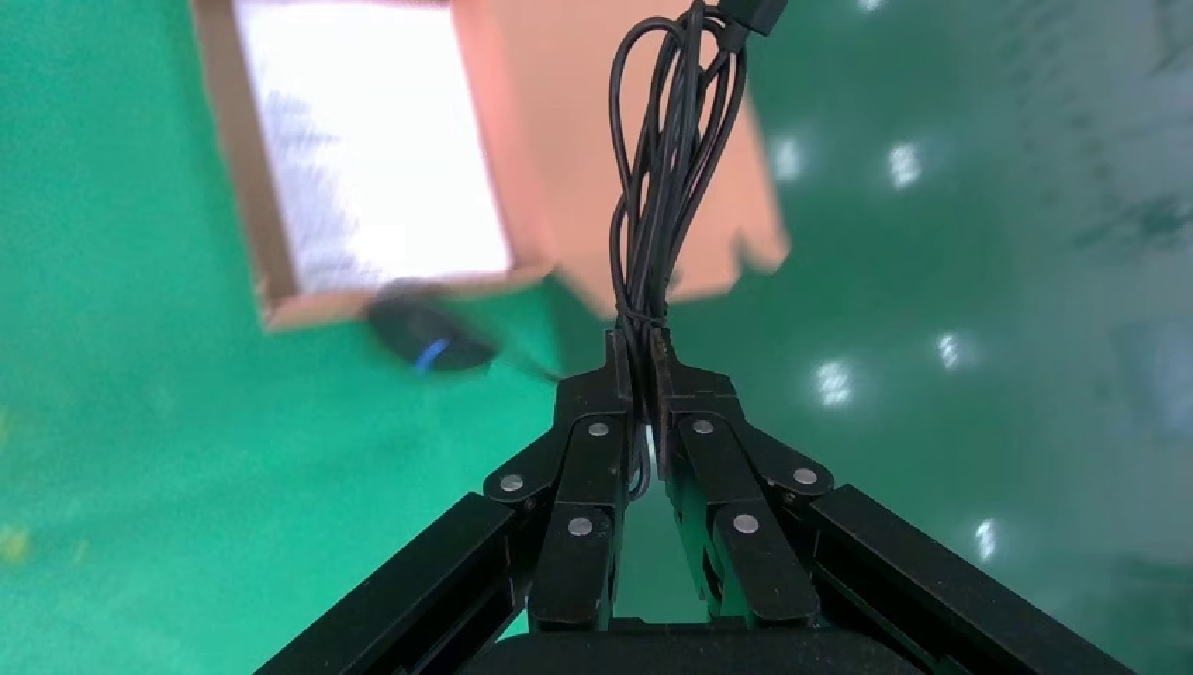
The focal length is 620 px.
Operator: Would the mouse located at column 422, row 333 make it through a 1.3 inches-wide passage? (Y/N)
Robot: N
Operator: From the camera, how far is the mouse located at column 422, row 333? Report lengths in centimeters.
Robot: 39.3 centimeters
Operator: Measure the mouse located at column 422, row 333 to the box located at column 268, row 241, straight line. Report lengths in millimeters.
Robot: 103 millimeters
